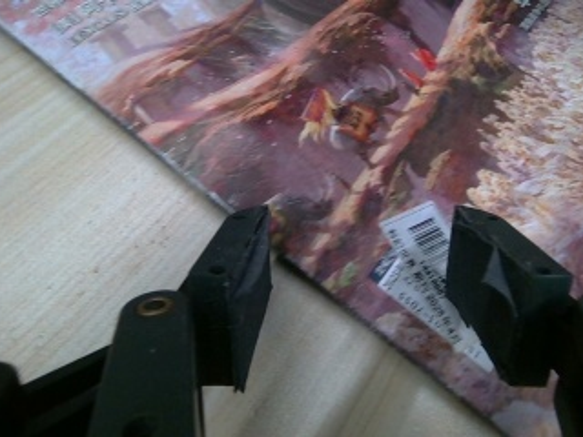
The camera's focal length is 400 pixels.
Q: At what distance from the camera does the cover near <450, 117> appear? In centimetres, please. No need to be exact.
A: ~13 cm
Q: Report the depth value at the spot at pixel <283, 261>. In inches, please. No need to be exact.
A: ~4 in
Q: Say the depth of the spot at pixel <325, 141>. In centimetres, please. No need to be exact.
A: ~11 cm
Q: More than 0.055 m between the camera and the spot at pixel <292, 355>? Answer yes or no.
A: yes
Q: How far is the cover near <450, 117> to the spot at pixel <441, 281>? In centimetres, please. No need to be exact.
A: ~6 cm
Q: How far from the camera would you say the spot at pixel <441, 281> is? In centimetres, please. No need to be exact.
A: ~10 cm
